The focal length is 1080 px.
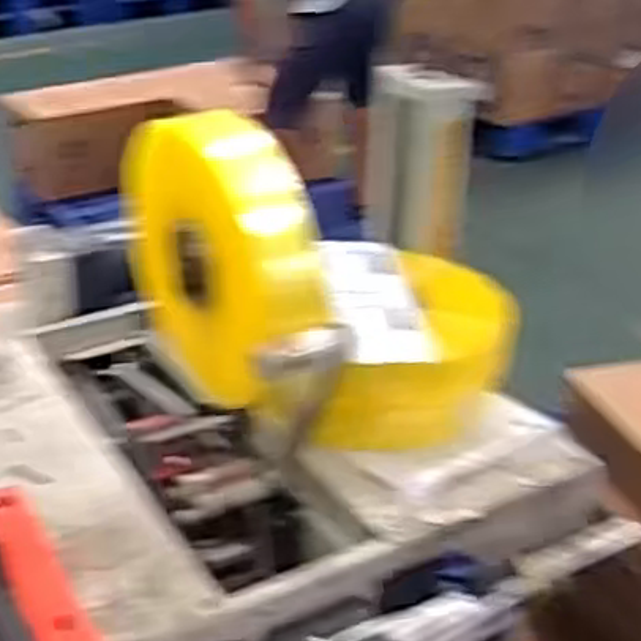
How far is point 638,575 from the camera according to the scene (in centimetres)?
148.1

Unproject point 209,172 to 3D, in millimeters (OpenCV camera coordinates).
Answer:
(-90, -120, 866)

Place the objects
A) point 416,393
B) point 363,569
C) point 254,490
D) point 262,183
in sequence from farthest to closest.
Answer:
1. point 416,393
2. point 254,490
3. point 363,569
4. point 262,183

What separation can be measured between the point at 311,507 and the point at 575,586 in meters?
0.678

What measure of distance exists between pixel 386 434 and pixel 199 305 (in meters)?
0.391

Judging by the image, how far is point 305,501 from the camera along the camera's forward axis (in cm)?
106.7

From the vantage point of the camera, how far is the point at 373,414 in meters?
1.270

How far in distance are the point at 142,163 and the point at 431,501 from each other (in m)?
0.425

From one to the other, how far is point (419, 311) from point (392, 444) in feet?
0.590

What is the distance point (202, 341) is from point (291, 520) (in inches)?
8.25

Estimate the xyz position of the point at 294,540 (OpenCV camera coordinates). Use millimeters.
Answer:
(-26, 216, 1069)

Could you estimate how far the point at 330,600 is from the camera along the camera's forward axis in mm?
968

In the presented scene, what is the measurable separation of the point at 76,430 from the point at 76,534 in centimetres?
15.3

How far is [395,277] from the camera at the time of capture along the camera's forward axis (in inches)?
48.57

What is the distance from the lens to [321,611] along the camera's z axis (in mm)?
966

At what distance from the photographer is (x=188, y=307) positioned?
3.187 ft

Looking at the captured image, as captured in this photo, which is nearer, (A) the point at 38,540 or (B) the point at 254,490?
(A) the point at 38,540

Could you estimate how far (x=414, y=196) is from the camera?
133.9 centimetres

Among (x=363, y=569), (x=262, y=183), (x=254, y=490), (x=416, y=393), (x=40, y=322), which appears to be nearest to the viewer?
(x=262, y=183)

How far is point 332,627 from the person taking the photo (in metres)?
0.973

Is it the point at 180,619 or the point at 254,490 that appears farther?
the point at 254,490

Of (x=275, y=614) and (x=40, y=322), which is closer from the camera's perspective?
(x=275, y=614)

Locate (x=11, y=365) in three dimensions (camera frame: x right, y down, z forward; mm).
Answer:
(-356, 52, 1234)
